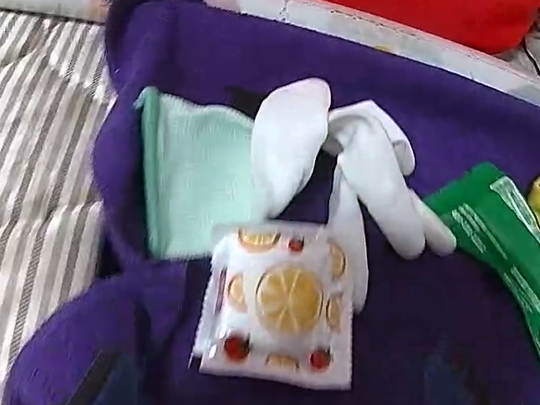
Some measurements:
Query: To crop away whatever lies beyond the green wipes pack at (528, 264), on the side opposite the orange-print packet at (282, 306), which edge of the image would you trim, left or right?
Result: Right.
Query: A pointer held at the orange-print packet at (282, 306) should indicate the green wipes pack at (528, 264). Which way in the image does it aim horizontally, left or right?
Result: Right.
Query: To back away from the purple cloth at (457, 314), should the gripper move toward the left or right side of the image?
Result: Left.
